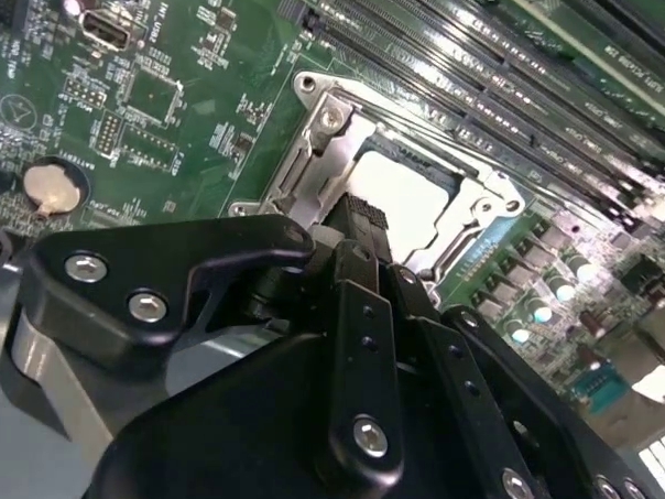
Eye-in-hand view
Query: What's the range from the camera to the spot at pixel [260, 404]? Tell me briefly.
Result: It's about 7.0 cm away.
Query: Between the spot at pixel [154, 294] and the spot at pixel [247, 275], how far is it? Tell me briefly.
Result: Around 3.4 cm.
Query: Compute the depth of the spot at pixel [442, 43] in camera coordinates. Tell me briefly.
Result: I'd say 14.4 cm.
Query: The spot at pixel [198, 281] from the spot at pixel [442, 43], distance? Tell me briefly.
Result: roughly 11.3 cm
